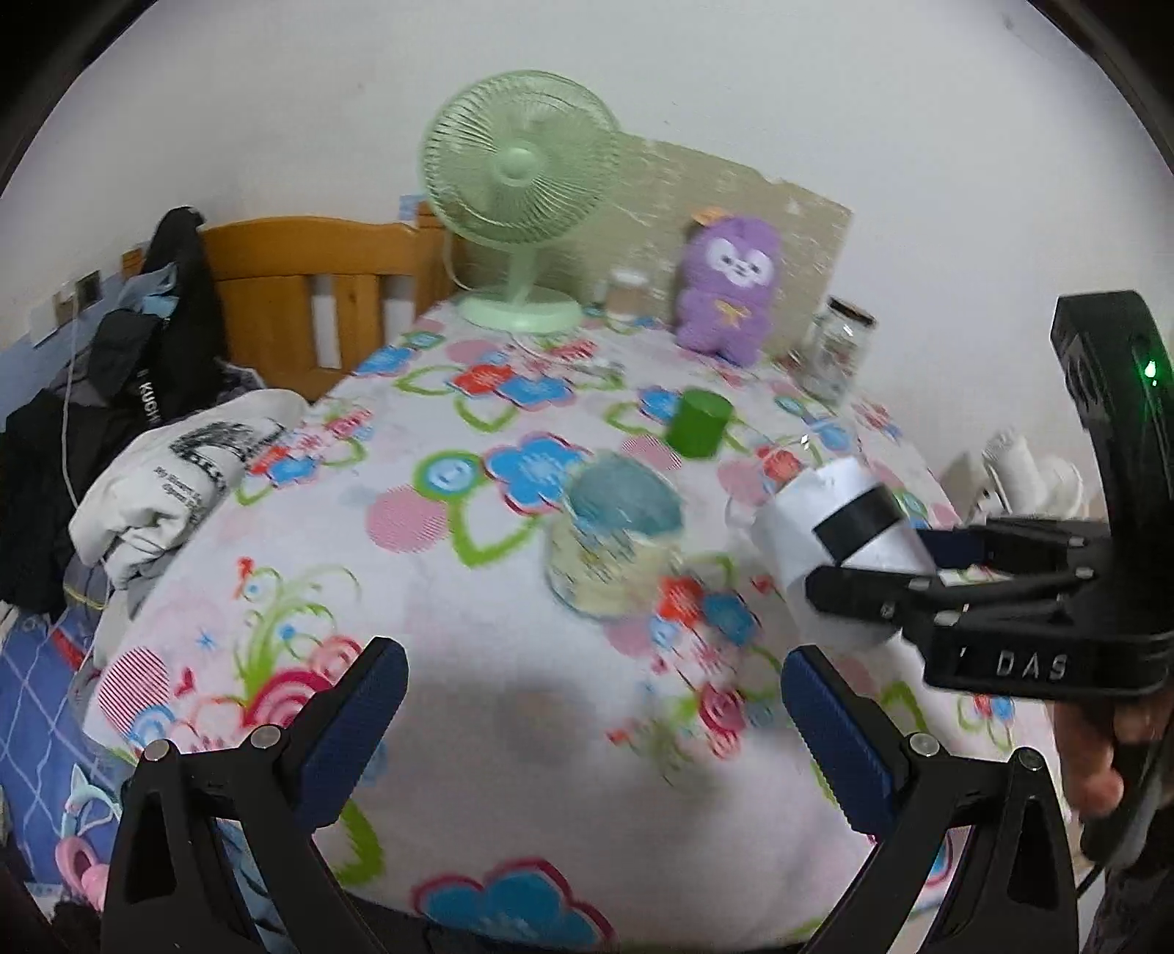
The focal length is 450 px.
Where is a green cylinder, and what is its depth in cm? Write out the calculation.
Location: (698, 423)
Edge pixels: (675, 413), (724, 437)
Size in pixels = sqrt((724 - 675)^2 + (437 - 413)^2) = 55 px
Real size ≈ 4.6 cm
Depth = focal length * real size / size in pixels = 450 * 4.6 / 55 = 37.6 cm
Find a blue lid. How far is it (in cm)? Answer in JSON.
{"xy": [617, 535], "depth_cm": 20.3}
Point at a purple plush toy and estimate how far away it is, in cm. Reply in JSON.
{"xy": [726, 290], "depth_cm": 52.8}
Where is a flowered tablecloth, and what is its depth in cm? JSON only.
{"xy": [440, 588], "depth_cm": 23.9}
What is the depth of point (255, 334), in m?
0.674
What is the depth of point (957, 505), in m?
0.799
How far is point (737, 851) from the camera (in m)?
0.155
